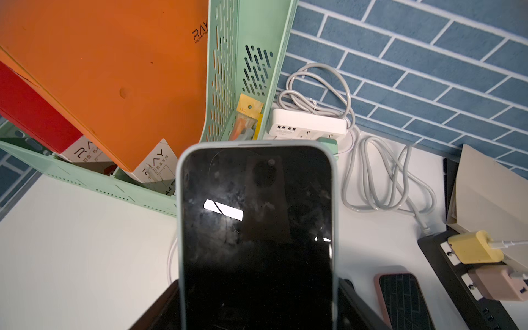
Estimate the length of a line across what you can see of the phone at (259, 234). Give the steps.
Real span: about 6.9 cm
Edge pixels: (178, 235), (334, 234)
Span in the image = sqrt((334 - 178)^2 + (235 - 234)^2) = 156 px
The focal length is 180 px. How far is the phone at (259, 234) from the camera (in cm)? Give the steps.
Distance from the camera = focal length * real span / span in the image = 180 * 6.9 / 156 = 8.0 cm
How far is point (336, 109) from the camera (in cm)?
45.6
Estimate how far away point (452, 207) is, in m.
0.383
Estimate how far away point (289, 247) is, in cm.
8.0
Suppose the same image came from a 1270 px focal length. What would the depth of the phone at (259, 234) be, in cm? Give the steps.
Distance from the camera = focal length * real span / span in the image = 1270 * 6.9 / 156 = 56.2 cm
